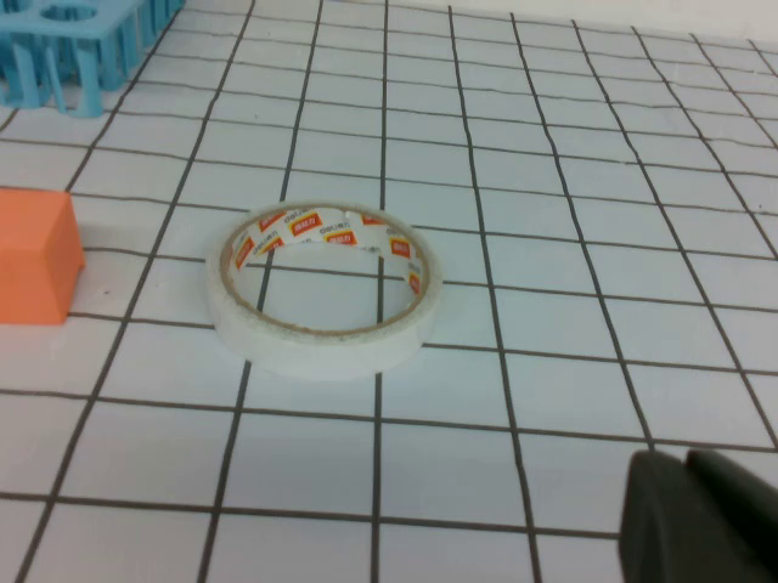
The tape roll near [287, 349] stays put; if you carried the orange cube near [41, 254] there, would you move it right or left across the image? right
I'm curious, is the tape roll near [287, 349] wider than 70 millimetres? yes
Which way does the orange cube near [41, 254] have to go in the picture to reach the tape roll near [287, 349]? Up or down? down
